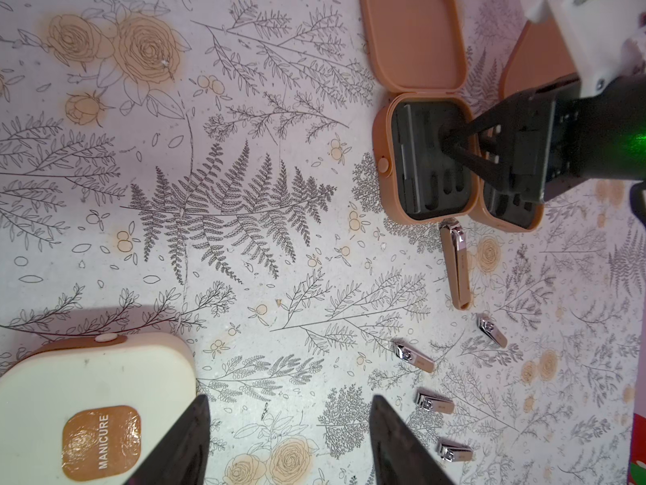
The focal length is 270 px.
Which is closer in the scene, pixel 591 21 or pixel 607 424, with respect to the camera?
pixel 591 21

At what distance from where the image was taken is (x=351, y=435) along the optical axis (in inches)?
9.70

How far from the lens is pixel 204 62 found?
18.7 cm

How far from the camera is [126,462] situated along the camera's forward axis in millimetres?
146

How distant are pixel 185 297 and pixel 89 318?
2.30 inches

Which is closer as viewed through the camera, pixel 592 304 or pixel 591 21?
pixel 591 21

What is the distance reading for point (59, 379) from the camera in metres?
0.131

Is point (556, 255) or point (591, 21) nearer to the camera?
point (591, 21)

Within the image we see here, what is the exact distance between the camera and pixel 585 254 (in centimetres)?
40.4

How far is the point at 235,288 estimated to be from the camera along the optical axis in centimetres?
19.7

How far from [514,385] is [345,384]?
0.779 feet

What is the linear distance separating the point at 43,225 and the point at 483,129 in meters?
0.316

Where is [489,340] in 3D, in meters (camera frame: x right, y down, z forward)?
(0.185, 0.104, 0.325)

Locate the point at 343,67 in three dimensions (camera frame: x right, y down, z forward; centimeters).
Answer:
(1.6, -13.8, 23.6)

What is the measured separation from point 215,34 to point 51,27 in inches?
3.79

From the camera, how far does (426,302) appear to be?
283 millimetres

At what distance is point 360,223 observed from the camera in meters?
0.247

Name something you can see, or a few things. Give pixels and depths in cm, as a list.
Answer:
- longer brown-handled clipper (458, 269): 28.3 cm
- closed cream case (83, 411): 13.6 cm
